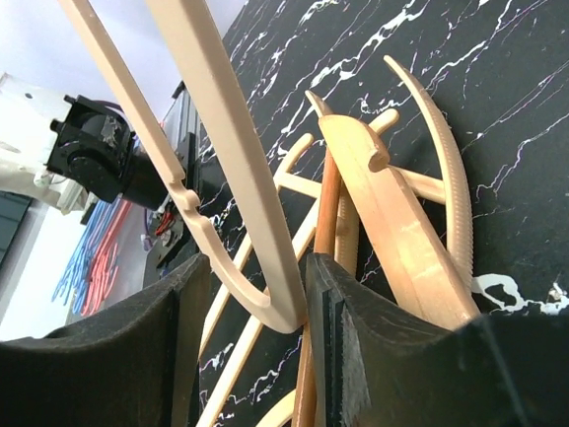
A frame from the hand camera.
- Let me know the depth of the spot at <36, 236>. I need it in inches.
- Depth: 91.8 in.
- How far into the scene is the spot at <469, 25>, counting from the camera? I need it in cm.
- Its depth is about 19.5 cm.
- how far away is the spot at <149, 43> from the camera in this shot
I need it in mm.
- The camera is 650 mm from the spot at <149, 43>.
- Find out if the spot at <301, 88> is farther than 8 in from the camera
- yep
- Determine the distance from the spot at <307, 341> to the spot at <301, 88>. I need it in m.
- Somewhere around 0.225 m.
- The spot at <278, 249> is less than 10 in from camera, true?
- yep
